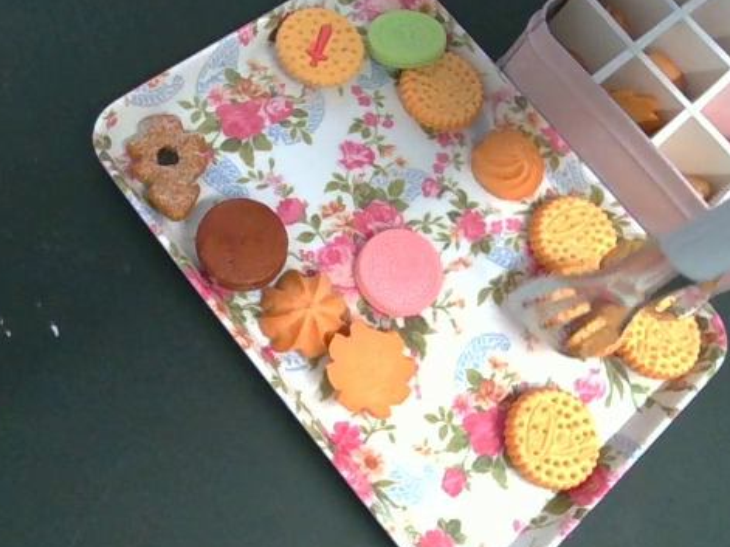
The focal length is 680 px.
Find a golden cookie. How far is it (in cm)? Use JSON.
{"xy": [552, 442], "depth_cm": 32.2}
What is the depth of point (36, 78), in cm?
34.8
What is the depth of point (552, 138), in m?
0.376
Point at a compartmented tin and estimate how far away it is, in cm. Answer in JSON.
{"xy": [698, 44], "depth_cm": 37.2}
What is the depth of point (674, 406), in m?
0.337
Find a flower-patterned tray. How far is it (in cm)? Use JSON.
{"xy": [324, 149], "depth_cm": 36.1}
